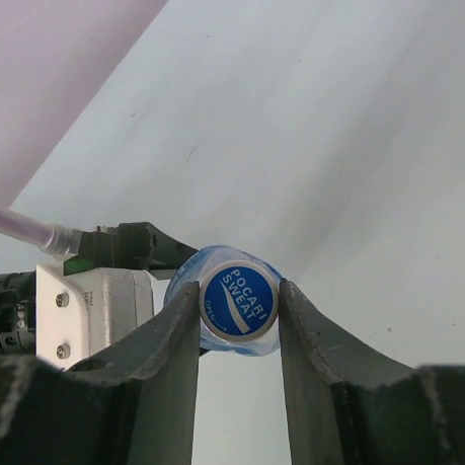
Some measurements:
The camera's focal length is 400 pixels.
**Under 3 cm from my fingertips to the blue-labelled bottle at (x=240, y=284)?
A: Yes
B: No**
A: Yes

